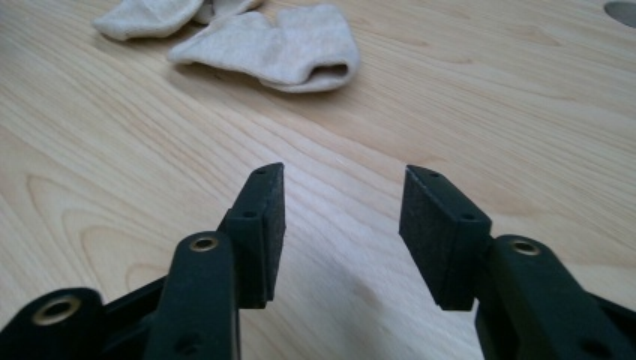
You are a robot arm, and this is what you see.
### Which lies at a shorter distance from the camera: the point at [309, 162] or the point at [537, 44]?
The point at [309, 162].

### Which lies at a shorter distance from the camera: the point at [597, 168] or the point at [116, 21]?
The point at [597, 168].

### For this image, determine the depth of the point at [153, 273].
5 in.

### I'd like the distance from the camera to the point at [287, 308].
5 in.

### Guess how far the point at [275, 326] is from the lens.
5 in.

